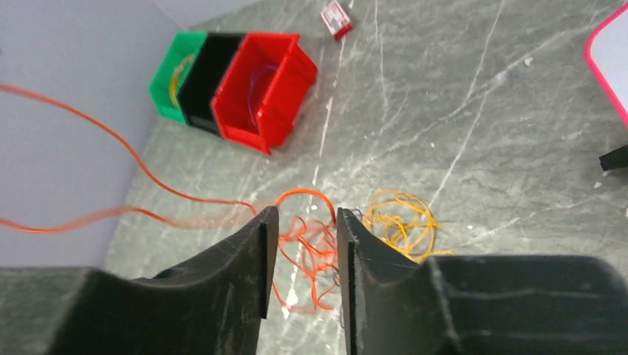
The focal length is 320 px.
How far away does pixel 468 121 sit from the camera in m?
0.380

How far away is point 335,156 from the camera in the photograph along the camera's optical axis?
18.22 inches

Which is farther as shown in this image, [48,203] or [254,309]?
[48,203]

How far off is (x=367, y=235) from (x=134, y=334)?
0.075 m

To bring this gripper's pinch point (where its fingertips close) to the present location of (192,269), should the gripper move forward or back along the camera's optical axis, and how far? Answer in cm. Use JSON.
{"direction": "back", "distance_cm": 7.1}

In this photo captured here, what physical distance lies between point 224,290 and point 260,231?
0.043m

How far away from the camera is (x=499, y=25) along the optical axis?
1.308ft

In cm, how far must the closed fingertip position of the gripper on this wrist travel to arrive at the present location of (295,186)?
33.6

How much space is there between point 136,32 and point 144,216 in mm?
445

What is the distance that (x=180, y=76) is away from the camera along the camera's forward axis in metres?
0.688

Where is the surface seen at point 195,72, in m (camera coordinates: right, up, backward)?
(-0.236, 0.197, -0.605)

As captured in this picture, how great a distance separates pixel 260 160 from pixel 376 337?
488mm

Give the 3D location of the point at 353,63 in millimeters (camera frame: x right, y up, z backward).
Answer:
(53, 176, -503)

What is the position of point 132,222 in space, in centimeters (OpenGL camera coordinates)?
(-40.1, -9.9, -68.2)

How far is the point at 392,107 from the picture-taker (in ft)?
1.443

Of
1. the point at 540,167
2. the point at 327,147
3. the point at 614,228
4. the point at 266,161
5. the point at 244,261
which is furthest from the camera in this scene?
the point at 266,161

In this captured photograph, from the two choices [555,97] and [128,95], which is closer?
[555,97]

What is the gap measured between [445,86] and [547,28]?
0.124m

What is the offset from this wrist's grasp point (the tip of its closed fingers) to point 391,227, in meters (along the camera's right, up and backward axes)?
(0.092, -0.043, -0.236)

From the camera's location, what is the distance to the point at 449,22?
1.435ft

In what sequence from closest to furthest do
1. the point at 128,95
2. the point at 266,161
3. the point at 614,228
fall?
1. the point at 614,228
2. the point at 266,161
3. the point at 128,95

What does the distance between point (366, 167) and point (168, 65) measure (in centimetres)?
50.8

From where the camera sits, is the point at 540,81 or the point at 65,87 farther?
the point at 65,87

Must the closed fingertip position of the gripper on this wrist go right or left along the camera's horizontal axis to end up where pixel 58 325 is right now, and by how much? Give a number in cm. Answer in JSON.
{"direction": "left", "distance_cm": 2.1}

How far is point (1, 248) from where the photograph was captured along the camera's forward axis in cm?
57.0

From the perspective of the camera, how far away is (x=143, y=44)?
2.551 feet

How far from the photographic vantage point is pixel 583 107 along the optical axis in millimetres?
323
